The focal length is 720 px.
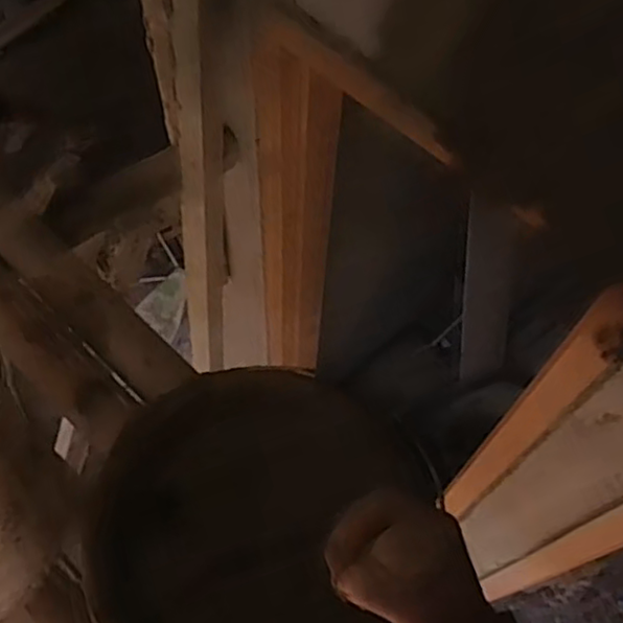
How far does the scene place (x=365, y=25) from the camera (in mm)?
665

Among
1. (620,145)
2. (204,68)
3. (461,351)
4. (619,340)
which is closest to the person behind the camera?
(620,145)

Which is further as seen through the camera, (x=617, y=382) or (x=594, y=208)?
(x=617, y=382)

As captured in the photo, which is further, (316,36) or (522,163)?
(316,36)

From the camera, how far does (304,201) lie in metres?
1.046

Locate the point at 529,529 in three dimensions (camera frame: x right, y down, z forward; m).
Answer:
(0.321, 0.322, 1.075)

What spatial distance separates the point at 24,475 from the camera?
51.7 centimetres

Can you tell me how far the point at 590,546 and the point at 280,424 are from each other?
2.642 feet

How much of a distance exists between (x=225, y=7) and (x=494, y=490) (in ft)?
2.549

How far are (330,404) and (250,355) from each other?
853 mm

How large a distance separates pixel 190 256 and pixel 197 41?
0.360 meters

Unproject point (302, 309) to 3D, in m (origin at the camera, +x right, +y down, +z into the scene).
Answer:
(-0.018, -0.003, 1.389)

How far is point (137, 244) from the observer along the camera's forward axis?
88.4 centimetres

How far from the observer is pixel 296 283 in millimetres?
1265

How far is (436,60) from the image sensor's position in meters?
0.631

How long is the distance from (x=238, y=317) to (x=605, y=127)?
2.973 ft

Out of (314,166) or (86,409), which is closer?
(86,409)

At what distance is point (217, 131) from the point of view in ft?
2.908

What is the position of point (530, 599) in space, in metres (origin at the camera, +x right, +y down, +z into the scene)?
(0.752, 0.992, 2.511)

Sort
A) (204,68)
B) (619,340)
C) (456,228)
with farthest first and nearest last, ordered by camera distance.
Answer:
1. (456,228)
2. (204,68)
3. (619,340)

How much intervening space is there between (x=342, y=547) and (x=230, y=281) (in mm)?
950

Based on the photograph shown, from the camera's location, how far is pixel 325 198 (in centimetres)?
111.8

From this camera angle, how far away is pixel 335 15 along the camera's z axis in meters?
0.687
